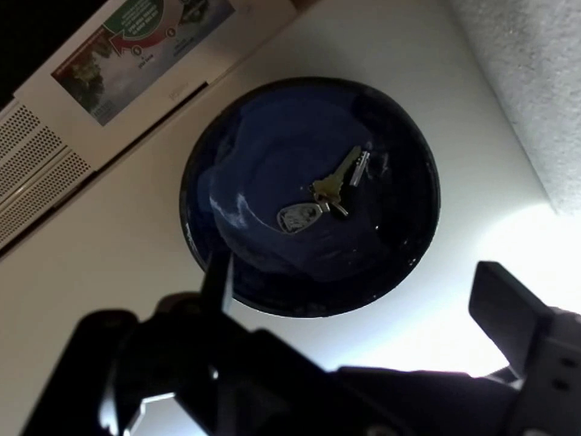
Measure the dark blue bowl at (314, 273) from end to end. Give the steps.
Real span ≈ 18.3 cm
Edge pixels: (180, 197), (439, 197)
Span in pixels = 439 - 180 = 259 px
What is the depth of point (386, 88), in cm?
33.9
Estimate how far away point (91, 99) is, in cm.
50.5
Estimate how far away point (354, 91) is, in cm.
29.0
